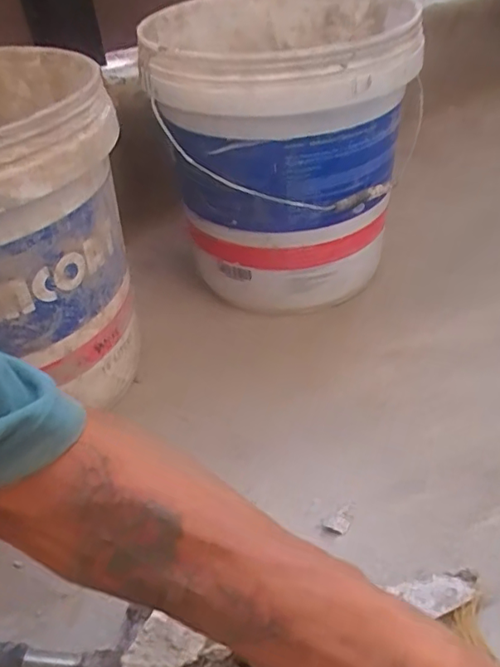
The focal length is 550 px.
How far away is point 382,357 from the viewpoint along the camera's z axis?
66.2cm

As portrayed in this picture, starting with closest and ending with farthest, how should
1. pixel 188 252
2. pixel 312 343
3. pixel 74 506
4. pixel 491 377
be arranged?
pixel 74 506, pixel 491 377, pixel 312 343, pixel 188 252

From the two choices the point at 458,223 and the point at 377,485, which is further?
the point at 458,223

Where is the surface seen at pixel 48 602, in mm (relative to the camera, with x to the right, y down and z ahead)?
(-164, 219, 453)

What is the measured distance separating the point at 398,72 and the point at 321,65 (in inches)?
3.43

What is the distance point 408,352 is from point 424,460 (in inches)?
6.57

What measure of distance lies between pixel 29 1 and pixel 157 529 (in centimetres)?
73.9

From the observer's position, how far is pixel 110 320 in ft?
1.805

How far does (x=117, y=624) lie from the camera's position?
422 mm

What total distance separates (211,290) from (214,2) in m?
0.378

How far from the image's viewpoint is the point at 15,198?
0.390 m

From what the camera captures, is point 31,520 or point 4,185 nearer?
point 31,520

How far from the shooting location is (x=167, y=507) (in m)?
0.247

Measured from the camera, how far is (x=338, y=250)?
0.662 m

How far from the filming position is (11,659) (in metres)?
0.400

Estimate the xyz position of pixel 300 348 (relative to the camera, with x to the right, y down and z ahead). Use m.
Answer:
(0.063, 0.018, 0.688)

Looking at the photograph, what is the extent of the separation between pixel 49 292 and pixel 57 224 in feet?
0.198

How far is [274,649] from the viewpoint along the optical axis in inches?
9.12

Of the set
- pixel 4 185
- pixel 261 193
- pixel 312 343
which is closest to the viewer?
pixel 4 185

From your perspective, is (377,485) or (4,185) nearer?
(4,185)

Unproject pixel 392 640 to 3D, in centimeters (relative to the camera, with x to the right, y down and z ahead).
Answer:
(5.5, 11.8, 21.4)

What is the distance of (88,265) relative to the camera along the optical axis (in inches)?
19.25

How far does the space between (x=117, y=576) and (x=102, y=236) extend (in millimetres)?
327
